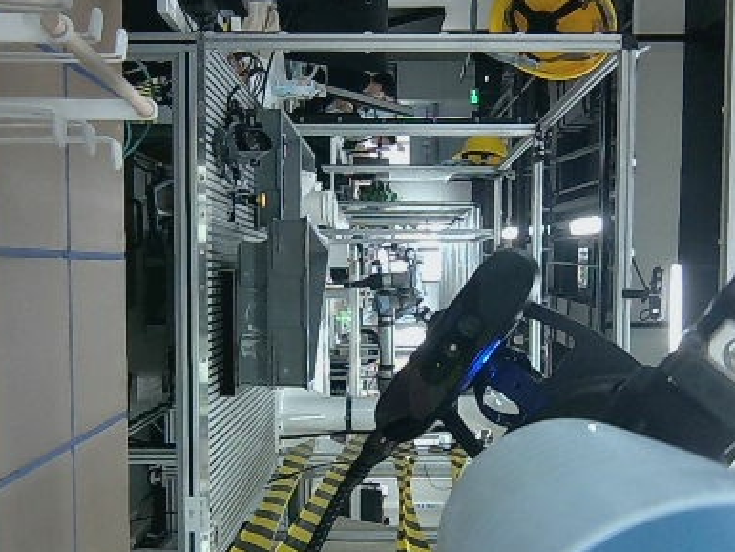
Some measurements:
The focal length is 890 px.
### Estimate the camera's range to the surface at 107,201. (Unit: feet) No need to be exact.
4

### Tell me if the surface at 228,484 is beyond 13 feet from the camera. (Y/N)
N

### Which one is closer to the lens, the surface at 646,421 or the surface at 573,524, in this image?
surface at 573,524

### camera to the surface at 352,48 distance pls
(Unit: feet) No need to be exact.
6

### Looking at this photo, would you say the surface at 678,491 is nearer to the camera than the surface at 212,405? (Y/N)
Y

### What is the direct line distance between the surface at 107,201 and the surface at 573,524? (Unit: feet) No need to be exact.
4

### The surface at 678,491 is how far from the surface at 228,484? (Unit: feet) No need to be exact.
7

